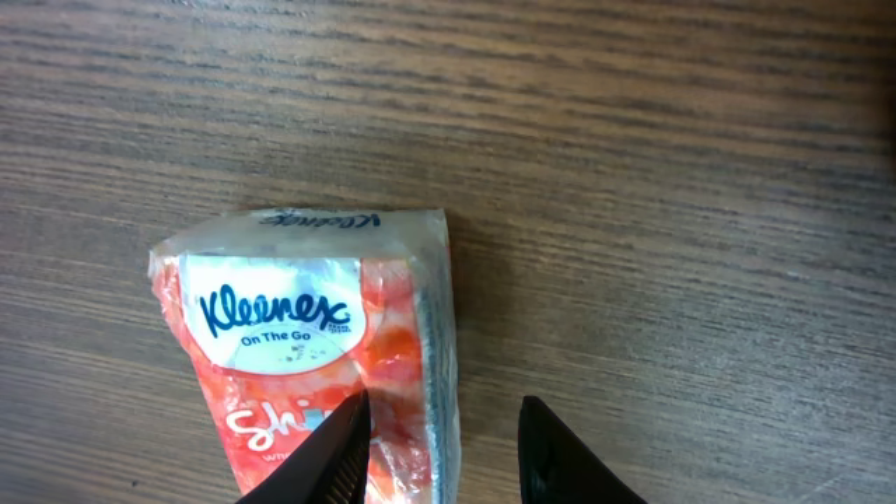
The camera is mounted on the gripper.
**Question:** Is the packet located at (x=303, y=293) on the left or right of the gripper as seen in the photo?
A. left
B. right
**Answer:** A

**Question:** Can you tell how far the packet located at (x=303, y=293) is from the camera?
A. 1 in
B. 15 in
C. 3 in
D. 7 in
**Answer:** C

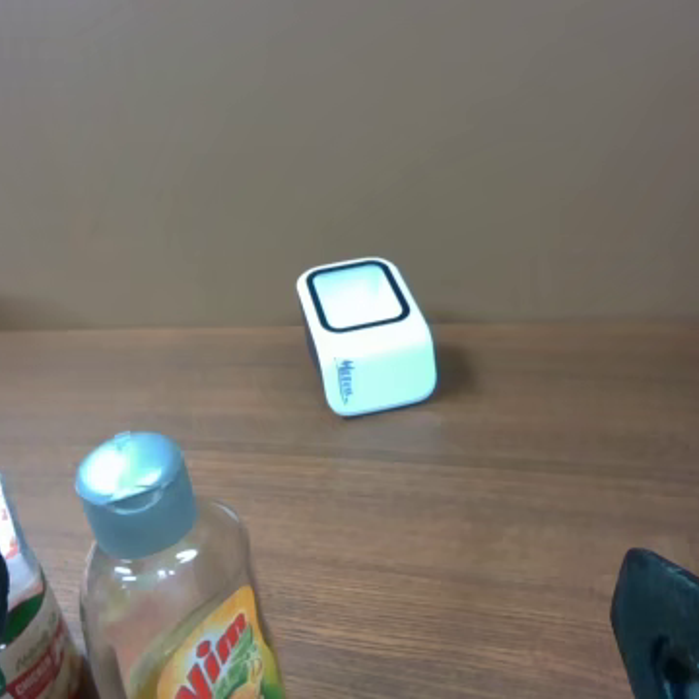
**Question:** Is the bottle located at (x=175, y=632) on the left or right of the gripper as seen in the photo?
A. left
B. right
**Answer:** A

**Question:** Can you tell how far the bottle located at (x=175, y=632) is from the camera?
A. 13 in
B. 7 in
**Answer:** B

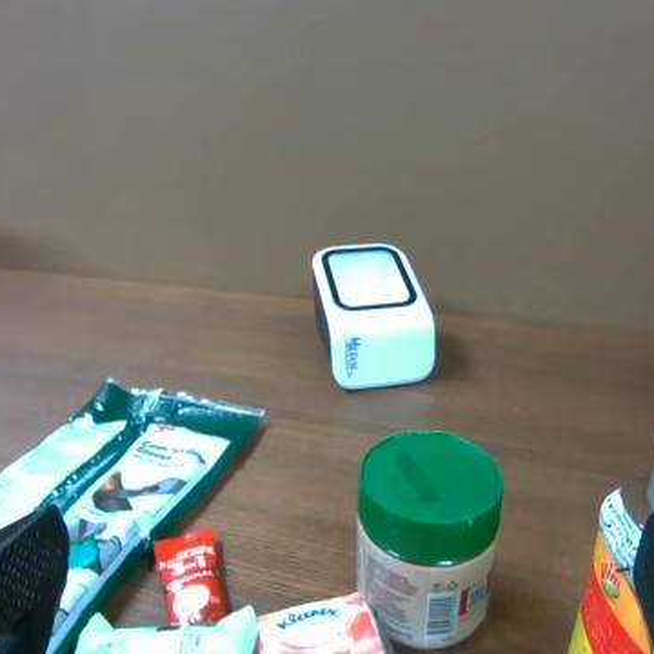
**Question:** Is the package located at (x=324, y=627) on the left or right of the gripper as seen in the photo?
A. left
B. right
**Answer:** A

**Question:** Can you tell how far the package located at (x=324, y=627) is from the camera?
A. 2 in
B. 21 in
C. 10 in
D. 5 in
**Answer:** C

